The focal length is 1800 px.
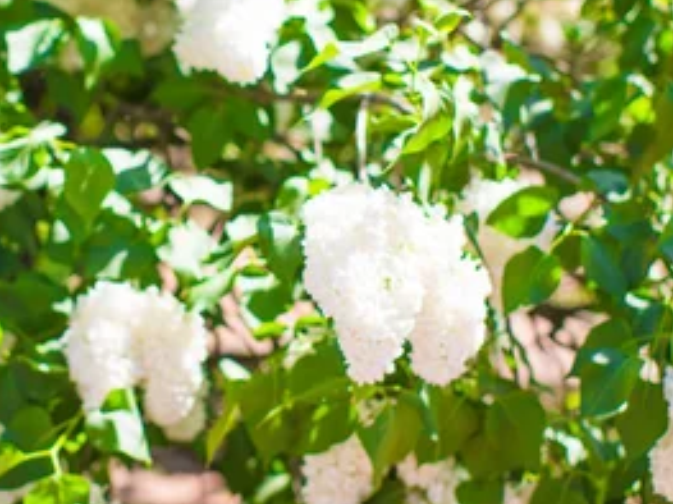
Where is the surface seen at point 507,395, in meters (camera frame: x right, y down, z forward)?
(0.22, 0.18, 2.31)

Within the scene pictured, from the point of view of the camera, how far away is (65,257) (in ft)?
7.78

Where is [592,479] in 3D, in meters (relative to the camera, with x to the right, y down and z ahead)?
(0.33, 0.30, 2.42)

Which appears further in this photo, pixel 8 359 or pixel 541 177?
pixel 541 177

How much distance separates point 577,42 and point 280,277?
55.6 inches

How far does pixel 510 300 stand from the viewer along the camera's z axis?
2.27 metres

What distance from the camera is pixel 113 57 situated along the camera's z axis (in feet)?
8.29

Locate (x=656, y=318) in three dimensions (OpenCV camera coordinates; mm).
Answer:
(408, 85, 2357)

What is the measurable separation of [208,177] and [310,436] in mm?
449

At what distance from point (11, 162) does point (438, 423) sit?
65 cm

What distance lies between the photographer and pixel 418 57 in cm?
224

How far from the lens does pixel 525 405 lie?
2.29m

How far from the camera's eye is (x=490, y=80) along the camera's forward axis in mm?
2544

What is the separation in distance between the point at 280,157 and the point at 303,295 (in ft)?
2.64

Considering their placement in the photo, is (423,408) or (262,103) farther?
(262,103)

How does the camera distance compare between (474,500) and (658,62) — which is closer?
(474,500)

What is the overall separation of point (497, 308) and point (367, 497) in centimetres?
31

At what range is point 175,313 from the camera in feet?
7.53

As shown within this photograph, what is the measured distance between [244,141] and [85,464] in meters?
0.55

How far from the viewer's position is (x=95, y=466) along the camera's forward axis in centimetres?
241

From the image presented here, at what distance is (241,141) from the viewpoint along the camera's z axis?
2.69m
